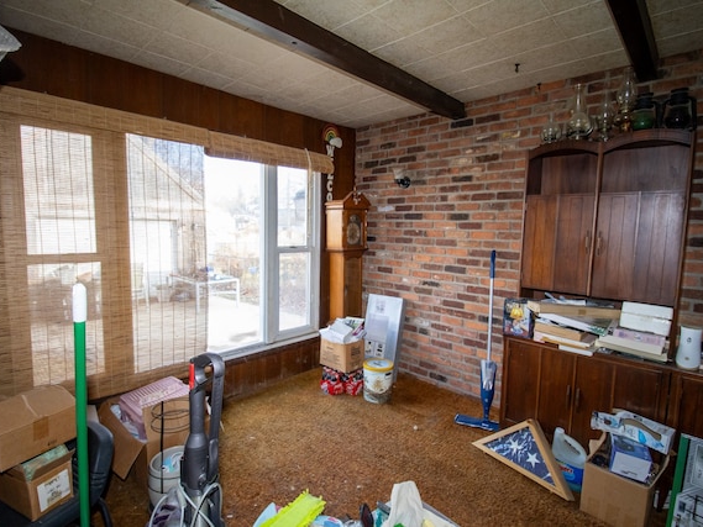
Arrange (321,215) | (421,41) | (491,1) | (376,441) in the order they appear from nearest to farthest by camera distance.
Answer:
(491,1) → (421,41) → (376,441) → (321,215)

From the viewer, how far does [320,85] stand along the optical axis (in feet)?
8.74

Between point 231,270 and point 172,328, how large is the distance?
0.70m

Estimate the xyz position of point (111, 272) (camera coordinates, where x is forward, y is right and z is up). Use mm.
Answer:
(2219, -1483, -53)

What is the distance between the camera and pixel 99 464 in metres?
1.47

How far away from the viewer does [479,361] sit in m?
3.08

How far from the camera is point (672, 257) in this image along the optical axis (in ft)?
6.59

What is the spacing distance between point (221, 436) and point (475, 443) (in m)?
1.66

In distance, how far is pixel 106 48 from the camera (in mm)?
2100

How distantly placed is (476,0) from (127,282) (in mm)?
2453

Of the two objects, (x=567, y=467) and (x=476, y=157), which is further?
(x=476, y=157)

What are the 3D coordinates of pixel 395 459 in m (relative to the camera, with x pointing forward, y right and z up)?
(2.26, 0.27, -1.20)

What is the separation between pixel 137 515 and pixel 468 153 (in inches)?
127

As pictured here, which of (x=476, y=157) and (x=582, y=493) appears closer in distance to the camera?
(x=582, y=493)

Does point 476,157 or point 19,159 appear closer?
point 19,159

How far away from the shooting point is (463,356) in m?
3.18

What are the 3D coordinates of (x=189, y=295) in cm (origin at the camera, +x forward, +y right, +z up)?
(257, -115, -23)

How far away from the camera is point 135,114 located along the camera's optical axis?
227cm

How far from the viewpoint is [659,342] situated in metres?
1.98

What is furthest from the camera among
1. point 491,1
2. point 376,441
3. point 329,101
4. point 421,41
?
point 329,101

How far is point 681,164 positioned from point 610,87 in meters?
0.67

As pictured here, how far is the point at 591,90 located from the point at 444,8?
136 cm

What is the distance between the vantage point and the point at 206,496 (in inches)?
43.8
